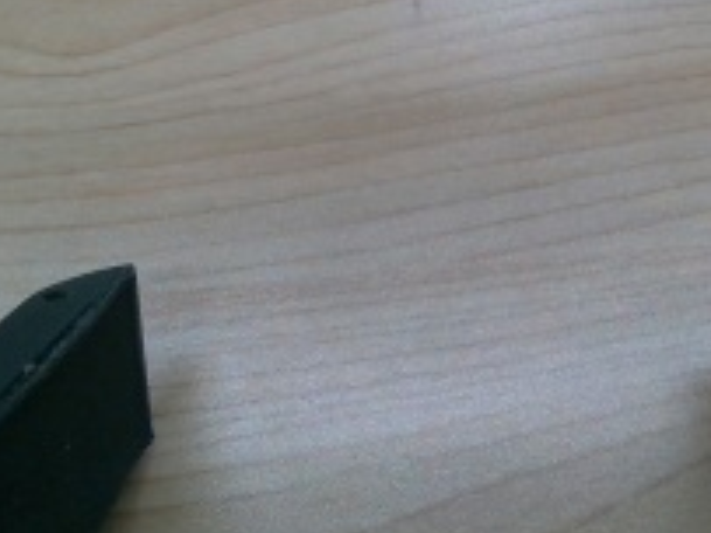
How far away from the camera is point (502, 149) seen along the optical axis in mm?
122

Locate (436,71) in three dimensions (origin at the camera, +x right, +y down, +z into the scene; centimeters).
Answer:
(1.4, -3.3, 13.0)

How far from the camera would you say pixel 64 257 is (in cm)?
11.6

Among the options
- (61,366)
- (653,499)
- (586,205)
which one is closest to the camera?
(61,366)

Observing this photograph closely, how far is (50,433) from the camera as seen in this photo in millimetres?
70

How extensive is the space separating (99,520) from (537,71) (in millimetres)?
97

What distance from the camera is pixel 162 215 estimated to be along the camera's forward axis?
119 millimetres

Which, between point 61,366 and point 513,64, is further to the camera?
point 513,64

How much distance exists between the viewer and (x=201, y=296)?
0.368ft

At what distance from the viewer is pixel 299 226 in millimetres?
117

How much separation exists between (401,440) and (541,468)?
0.061 ft

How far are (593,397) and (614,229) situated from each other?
0.027 metres

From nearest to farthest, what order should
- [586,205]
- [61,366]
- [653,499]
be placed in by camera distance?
[61,366] → [653,499] → [586,205]

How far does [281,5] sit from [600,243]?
0.236 feet

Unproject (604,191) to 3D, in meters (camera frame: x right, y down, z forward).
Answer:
(0.039, -0.012, 0.117)

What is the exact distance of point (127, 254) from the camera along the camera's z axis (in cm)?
11.6

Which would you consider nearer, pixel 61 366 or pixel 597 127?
pixel 61 366

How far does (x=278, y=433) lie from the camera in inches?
4.02

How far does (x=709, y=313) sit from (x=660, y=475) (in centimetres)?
2.5

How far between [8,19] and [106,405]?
9.2 centimetres

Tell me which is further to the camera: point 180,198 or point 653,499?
point 180,198

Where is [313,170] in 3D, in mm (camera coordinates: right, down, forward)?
(-7, -15, 122)

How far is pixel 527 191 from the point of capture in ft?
0.388
